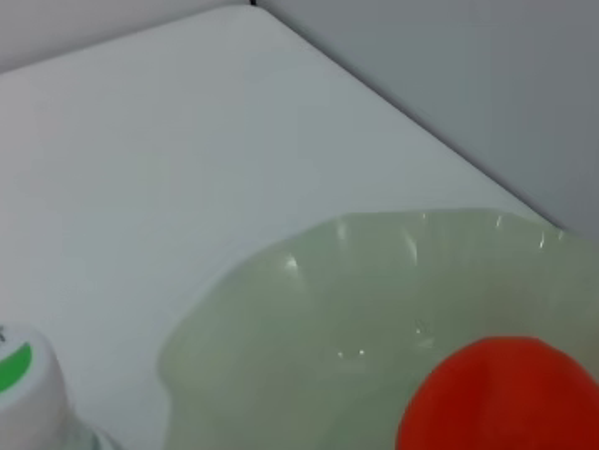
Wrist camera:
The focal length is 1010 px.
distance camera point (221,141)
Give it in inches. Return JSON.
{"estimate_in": 25}
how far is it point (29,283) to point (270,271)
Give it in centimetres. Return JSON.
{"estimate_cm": 16}
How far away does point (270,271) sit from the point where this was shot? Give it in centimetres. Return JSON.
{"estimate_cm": 46}
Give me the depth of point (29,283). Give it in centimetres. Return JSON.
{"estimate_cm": 55}
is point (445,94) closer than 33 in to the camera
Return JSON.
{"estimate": true}
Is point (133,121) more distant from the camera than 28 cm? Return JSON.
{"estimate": true}
